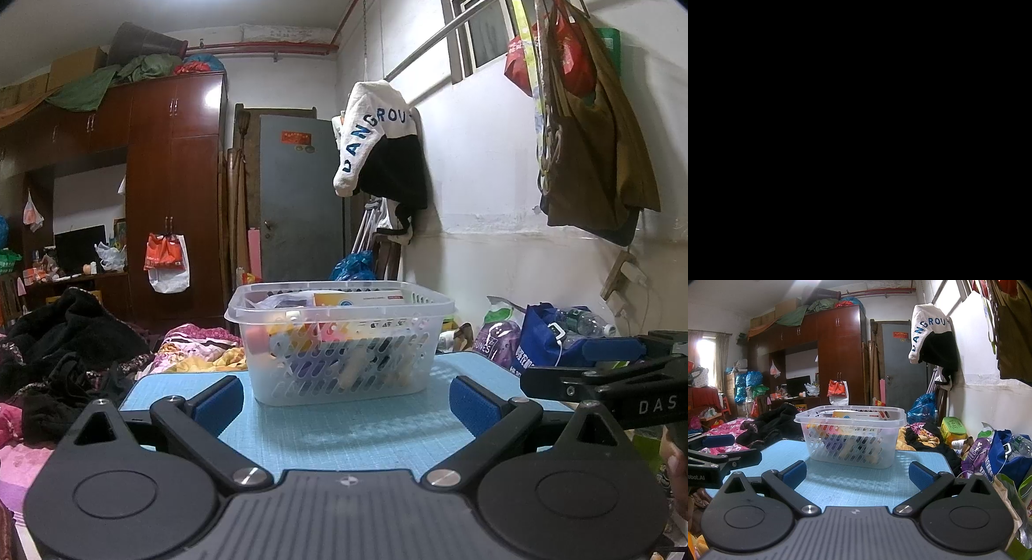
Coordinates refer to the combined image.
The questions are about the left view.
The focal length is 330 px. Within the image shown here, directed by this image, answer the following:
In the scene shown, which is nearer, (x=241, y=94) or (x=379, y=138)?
(x=379, y=138)

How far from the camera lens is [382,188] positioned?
149.3 centimetres

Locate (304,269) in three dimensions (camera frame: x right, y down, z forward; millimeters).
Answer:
(-354, -103, 2967)

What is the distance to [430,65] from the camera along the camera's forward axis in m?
1.388

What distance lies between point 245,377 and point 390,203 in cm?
130.9

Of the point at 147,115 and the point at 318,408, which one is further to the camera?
the point at 147,115

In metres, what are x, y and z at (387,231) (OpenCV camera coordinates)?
(0.231, -0.256, 1.731)

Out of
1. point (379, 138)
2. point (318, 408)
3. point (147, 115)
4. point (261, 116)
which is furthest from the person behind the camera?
point (261, 116)

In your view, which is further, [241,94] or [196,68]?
[241,94]

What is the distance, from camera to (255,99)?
2.848m

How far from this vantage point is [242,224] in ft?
9.144

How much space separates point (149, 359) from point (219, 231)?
139.3 cm

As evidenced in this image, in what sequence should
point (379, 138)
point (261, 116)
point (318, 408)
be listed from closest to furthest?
point (318, 408) → point (379, 138) → point (261, 116)

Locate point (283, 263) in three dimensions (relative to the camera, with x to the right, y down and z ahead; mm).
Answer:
(-540, -154, 2898)

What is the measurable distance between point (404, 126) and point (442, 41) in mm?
522

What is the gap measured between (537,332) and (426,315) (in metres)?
0.569

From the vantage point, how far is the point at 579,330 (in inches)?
27.14

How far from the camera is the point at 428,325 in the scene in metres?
0.407

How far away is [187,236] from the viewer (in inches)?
92.43

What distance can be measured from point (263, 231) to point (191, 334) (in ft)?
5.375

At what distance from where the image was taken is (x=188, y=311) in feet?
7.895

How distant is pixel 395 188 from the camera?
1.492 meters

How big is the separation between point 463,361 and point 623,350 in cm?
36.8
